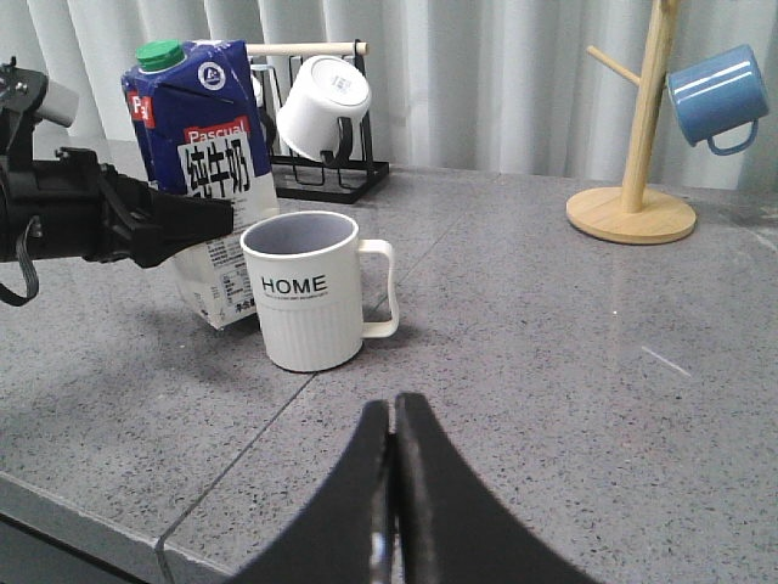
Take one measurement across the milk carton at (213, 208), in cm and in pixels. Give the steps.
Real size ≈ 19.9 cm
Opposite edges: (179, 43), (237, 319)
Apparent size = √((237 - 179)² + (319 - 43)²) = 282 px
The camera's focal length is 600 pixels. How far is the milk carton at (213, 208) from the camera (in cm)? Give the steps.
Distance from the camera = focal length · real size / apparent size = 600 · 19.9 / 282 = 42.3 cm
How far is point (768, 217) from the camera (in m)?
0.64
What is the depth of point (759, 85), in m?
0.52
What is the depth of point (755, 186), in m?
0.73
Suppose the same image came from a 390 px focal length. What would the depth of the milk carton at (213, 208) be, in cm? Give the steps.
Distance from the camera = focal length · real size / apparent size = 390 · 19.9 / 282 = 27.5 cm
